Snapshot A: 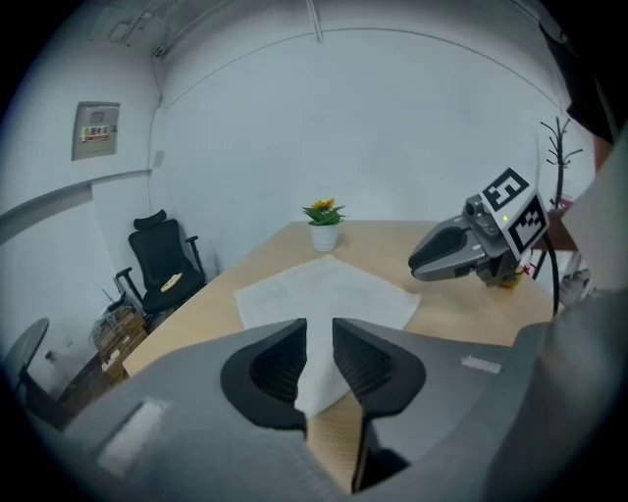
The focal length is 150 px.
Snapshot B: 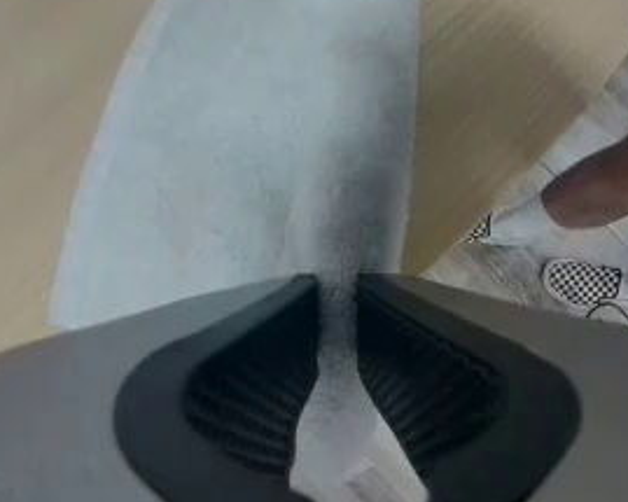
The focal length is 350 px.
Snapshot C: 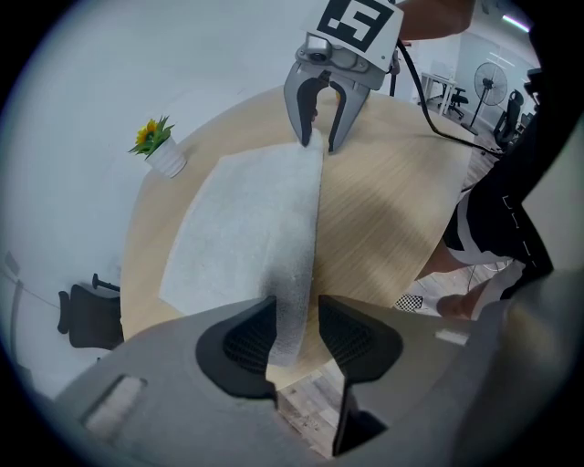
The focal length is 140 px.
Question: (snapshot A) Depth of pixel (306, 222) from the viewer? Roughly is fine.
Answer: Somewhere near 0.97 m.

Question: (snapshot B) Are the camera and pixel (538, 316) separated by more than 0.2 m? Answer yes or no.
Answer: no

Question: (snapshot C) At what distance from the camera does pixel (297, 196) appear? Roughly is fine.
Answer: It's roughly 0.17 m from the lens.

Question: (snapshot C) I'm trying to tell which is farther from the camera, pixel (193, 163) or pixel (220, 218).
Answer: Pixel (193, 163), I'd say.

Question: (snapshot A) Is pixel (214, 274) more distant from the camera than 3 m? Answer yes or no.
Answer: no

